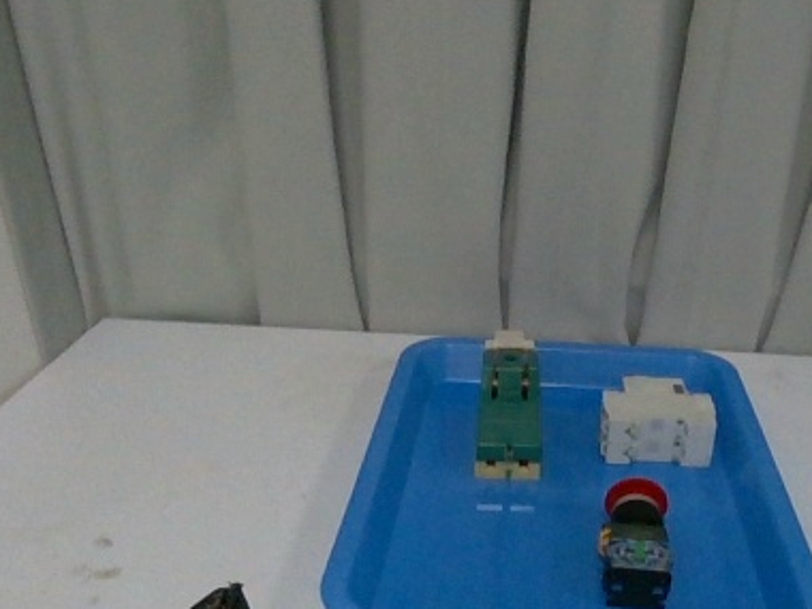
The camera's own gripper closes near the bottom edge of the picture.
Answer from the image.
In the left-right direction, the blue tray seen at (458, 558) is displaced from the claw by 4 cm to the left.
In the pointing direction, the distance still to close between the jaws and the blue tray is 31 cm.
